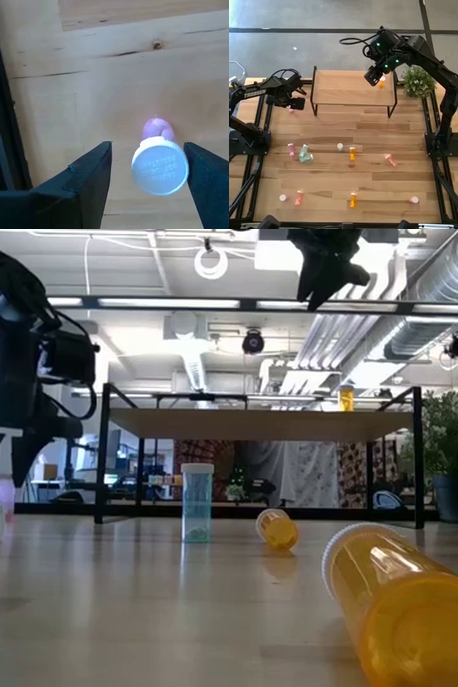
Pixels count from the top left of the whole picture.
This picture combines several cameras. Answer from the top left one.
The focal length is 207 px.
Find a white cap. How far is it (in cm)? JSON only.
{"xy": [159, 167], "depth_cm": 9.8}
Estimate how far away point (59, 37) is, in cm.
15.1
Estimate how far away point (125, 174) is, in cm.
16.8
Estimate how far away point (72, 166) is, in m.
0.074
